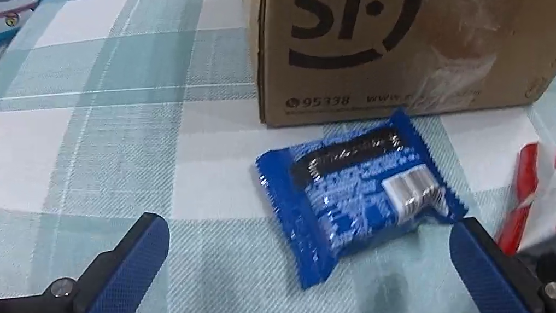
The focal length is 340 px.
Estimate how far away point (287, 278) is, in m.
0.155
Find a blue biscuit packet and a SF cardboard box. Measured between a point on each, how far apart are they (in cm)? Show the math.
Blue biscuit packet: pixel (346, 192), depth ≈ 15.6 cm
SF cardboard box: pixel (362, 27), depth ≈ 16.0 cm
Gap across the image ≈ 8.0 cm
Depth gap = 16.0 − 15.6 = 0.4 cm
Distance = √(gap across the image² + depth gap²) = √(8.0² + 0.4²) = 8.0 cm
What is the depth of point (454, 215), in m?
0.158
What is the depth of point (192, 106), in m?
0.224
